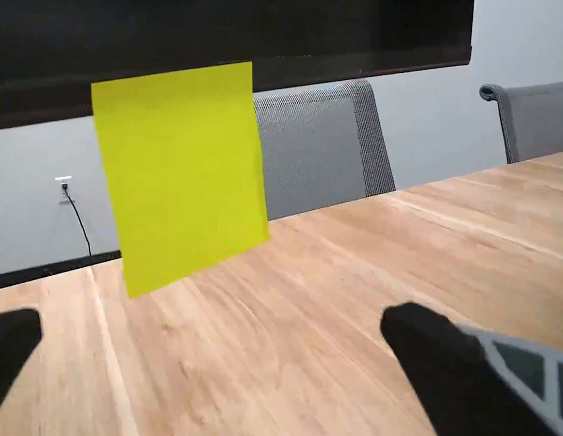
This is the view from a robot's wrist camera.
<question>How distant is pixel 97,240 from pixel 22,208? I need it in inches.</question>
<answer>15.1</answer>
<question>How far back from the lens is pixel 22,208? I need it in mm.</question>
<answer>2194</answer>
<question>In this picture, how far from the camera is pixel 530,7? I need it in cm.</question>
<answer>160.4</answer>
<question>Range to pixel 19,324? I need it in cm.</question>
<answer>9.3</answer>
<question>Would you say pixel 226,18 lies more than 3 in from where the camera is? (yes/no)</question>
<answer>yes</answer>
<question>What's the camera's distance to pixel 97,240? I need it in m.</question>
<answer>2.385</answer>
